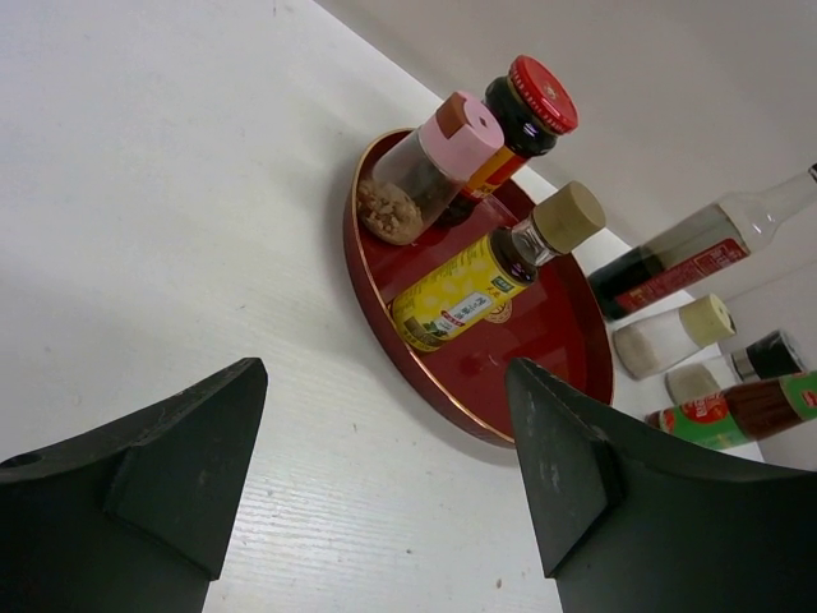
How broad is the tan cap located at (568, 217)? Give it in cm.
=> Roughly 3.4 centimeters
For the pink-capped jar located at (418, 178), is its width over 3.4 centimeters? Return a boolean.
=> True
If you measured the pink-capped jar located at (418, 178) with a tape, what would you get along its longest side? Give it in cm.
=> Roughly 11.4 centimeters
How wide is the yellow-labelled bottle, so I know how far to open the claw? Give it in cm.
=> Roughly 3.6 centimeters
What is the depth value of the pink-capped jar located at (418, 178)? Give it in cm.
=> Roughly 33.7 centimeters
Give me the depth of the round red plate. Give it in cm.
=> Roughly 47.9 centimeters
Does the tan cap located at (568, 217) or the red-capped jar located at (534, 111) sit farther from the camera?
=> The red-capped jar
